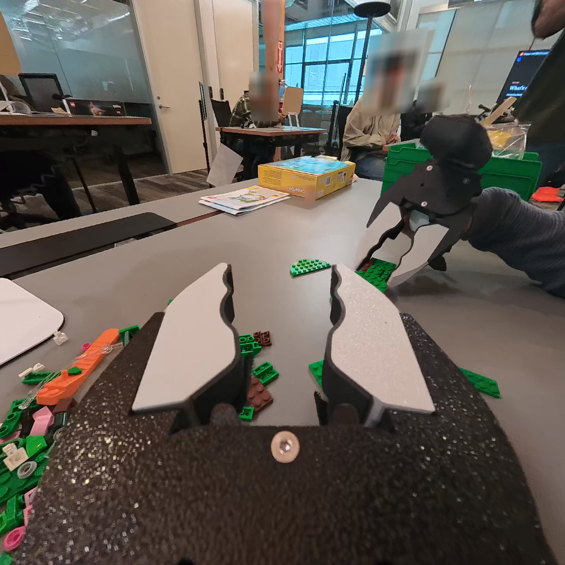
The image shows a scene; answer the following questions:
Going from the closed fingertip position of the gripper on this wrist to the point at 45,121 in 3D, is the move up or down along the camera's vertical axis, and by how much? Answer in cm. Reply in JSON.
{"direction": "up", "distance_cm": 72.4}

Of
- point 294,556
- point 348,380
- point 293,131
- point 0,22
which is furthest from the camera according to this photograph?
point 293,131

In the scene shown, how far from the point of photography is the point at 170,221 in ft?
1.508

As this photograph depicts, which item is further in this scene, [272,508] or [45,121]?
[45,121]

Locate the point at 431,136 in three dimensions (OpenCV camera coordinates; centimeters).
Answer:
(12.9, -12.6, 20.5)

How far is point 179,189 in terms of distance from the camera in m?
3.206

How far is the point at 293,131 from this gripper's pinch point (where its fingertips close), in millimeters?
2764

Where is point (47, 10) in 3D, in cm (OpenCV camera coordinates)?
(-233.1, -269.6, 235.1)

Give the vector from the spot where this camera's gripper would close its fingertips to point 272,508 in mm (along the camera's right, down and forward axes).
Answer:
(-2, 49, -102)

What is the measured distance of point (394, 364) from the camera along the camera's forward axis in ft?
0.236

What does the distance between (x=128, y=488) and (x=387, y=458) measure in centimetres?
5.0

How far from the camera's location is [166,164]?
377.3 centimetres

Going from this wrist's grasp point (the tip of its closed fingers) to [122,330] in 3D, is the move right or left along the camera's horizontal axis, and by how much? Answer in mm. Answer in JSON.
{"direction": "left", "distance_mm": 148}

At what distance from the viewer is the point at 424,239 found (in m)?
0.267

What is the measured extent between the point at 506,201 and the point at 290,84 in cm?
604.5

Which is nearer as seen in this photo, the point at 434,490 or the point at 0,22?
the point at 434,490

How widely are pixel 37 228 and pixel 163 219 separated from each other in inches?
7.82

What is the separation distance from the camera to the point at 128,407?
0.060m

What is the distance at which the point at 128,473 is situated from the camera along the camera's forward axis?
0.149 ft

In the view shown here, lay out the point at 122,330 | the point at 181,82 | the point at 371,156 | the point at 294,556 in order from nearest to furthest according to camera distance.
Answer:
the point at 294,556 → the point at 122,330 → the point at 371,156 → the point at 181,82

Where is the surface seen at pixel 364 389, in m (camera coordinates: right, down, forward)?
(0.022, 0.029, 0.065)

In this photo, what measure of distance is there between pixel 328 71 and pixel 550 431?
6339mm

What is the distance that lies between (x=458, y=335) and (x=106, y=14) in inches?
176.79

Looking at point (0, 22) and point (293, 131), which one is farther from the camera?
point (293, 131)

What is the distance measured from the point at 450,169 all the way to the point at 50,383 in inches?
16.25

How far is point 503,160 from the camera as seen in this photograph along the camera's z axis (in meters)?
0.450

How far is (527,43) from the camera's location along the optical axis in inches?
164.65
